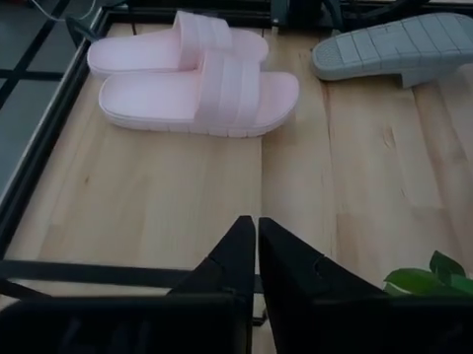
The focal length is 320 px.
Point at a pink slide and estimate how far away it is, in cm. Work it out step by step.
Location: (167, 49)
Endpoints: (88, 52), (253, 32)
Size in the image = √((253 - 88)² + (52 - 32)²) = 166 px
True size ≈ 23.6 cm
Distance from the camera = focal length · true size / size in the image = 320 · 23.6 / 166 = 45.5 cm
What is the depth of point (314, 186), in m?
0.41
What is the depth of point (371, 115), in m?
0.48
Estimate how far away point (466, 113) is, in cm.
47.6
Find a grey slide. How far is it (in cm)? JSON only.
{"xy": [417, 47], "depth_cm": 46.0}
